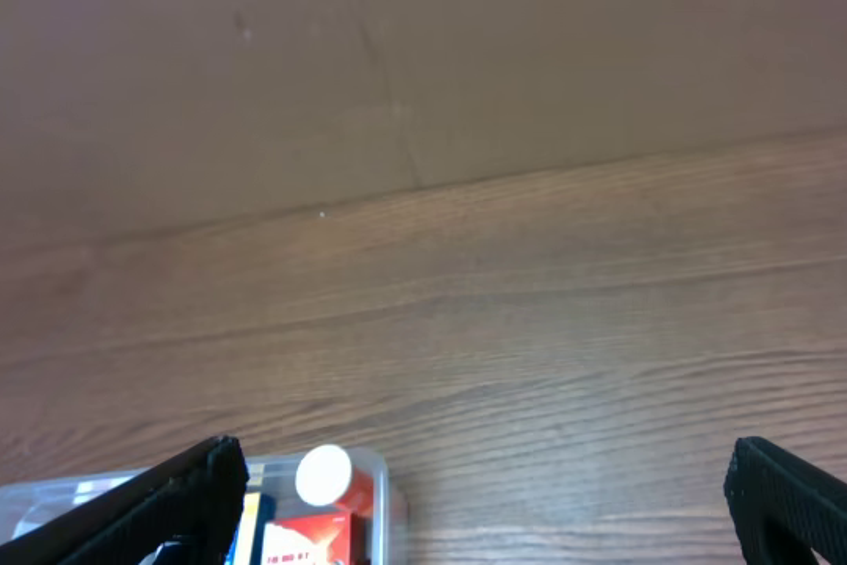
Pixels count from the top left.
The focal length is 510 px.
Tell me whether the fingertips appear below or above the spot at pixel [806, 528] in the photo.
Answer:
In the photo, the fingertips are above the spot at pixel [806, 528].
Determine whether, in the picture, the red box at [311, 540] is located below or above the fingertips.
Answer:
The red box at [311, 540] appears below the fingertips in the picture.
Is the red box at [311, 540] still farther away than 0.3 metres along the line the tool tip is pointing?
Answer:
No
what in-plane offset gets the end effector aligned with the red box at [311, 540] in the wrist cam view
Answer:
It needs 0.130 metres to the left and 0.272 metres down.
